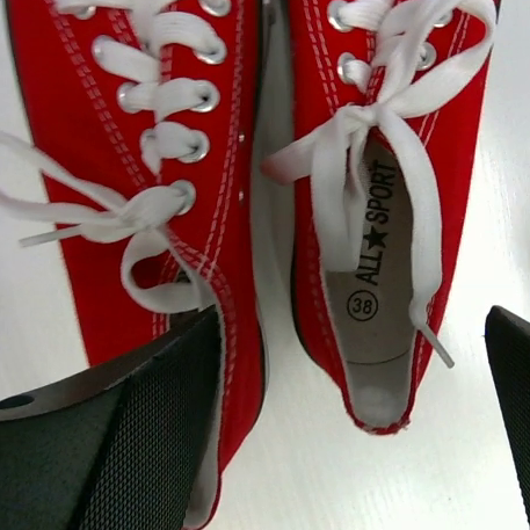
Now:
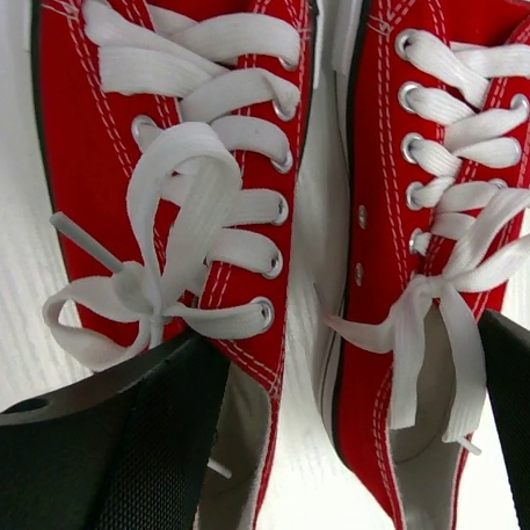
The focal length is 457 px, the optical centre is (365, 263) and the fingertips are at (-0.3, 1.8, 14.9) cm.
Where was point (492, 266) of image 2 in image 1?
[432, 83]
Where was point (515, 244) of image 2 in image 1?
[457, 57]
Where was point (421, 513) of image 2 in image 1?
[382, 393]
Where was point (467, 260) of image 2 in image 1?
[401, 75]
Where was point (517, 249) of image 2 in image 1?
[460, 65]
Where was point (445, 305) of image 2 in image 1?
[386, 134]
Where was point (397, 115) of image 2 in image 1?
out of view
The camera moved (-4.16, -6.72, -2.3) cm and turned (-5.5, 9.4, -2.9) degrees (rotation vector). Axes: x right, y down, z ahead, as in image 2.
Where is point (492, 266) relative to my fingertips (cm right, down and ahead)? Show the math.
Match in image 1: (432, 83)
Lens distortion: small
With the camera's turn undone = (432, 83) rotated by (5.5, -9.4, 2.9) degrees = (368, 35)
Shift in y = 35 - 266 = -231 px
Pixels from centre = 35 - 263 = -228 px
Depth = (focal length * move down - pixels from centre * move ahead) / shift = (457 * (-6.72) - (-228) * (-2.3)) / (-231) = (-3071.04 - 524.4) / (-231) = -3595.44 / (-231) = 15.6 cm
Right of the camera = (x - centre x) * depth / focal length = (492 - 365) * 15.6 / 457 = 4.3 cm
Down from the camera = (y - centre y) * depth / focal length = (266 - 263) * 15.6 / 457 = 0.1 cm
From the fingertips = (right, down, depth) - fingertips = (4.3, 0.1, 15.6) - (-0.3, 1.8, 14.9) = (4.6, -1.7, 0.7) cm
Would closing now pinch that exact spot? no
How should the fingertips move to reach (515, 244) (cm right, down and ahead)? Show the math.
Match in image 1: (457, 57)
Lens distortion: small
With the camera's turn undone = (457, 57) rotated by (5.5, -9.4, 2.9) degrees = (395, 10)
Shift in y = 10 - 244 = -234 px
Pixels from centre = 10 - 263 = -253 px
Depth = (focal length * move down - pixels from centre * move ahead) / shift = (457 * (-6.72) - (-253) * (-2.3)) / (-234) = (-3071.04 - 581.9) / (-234) = -3652.94 / (-234) = 15.6 cm
Right of the camera = (x - centre x) * depth / focal length = (515 - 365) * 15.6 / 457 = 5.1 cm
Down from the camera = (y - centre y) * depth / focal length = (244 - 263) * 15.6 / 457 = -0.6 cm
From the fingertips = (right, down, depth) - fingertips = (5.1, -0.6, 15.6) - (-0.3, 1.8, 14.9) = (5.4, -2.4, 0.7) cm
Would closing now pinch that exact spot? no
